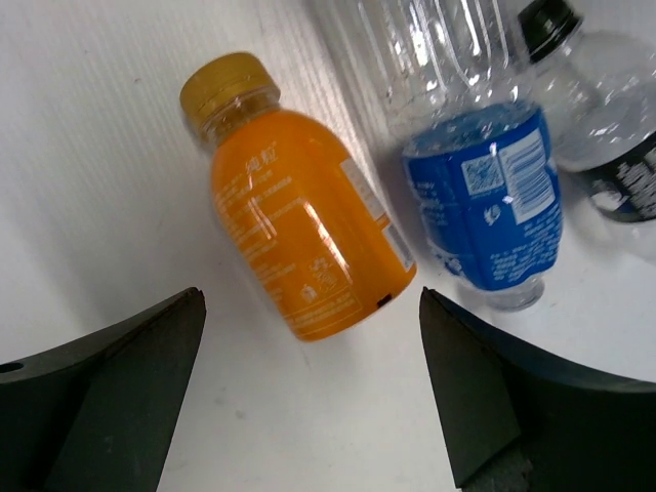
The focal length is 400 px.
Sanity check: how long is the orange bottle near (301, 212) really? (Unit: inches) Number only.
4.5
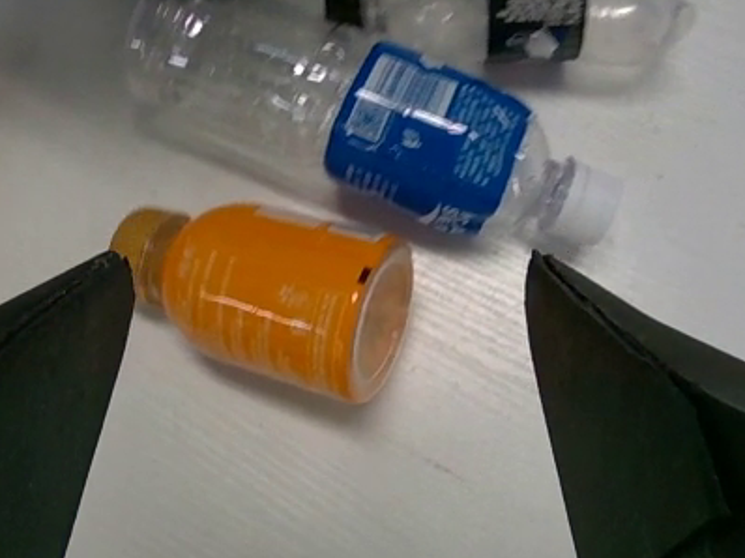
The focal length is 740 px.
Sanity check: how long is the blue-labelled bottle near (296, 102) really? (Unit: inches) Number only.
8.2
